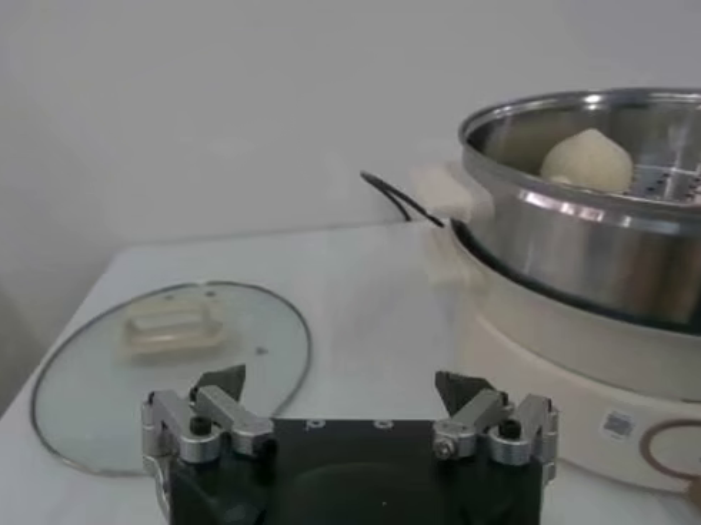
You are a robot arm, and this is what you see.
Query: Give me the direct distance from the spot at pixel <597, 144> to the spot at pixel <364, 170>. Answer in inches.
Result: 13.2 in.
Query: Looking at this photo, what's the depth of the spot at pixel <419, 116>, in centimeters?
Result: 66.3 cm.
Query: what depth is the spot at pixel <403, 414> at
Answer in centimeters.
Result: 42.2 cm.
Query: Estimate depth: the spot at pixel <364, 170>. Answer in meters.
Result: 0.696 m.
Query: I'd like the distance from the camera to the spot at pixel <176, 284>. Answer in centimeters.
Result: 61.5 cm.
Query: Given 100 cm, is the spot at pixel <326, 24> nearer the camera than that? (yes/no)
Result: Yes.
